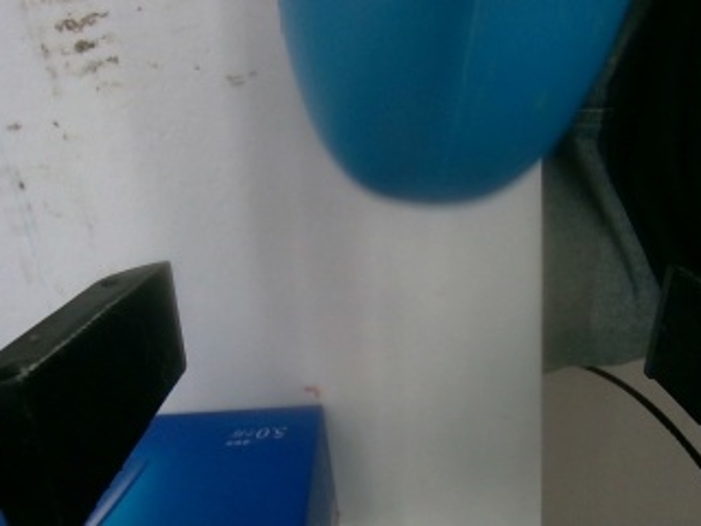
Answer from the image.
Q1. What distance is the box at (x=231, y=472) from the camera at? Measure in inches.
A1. 9.9

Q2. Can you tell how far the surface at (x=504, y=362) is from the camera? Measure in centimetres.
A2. 29.3

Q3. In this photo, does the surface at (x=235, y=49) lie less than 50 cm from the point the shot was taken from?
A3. Yes

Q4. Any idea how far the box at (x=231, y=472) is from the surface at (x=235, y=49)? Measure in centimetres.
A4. 22.2

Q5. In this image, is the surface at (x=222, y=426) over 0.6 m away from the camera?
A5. No

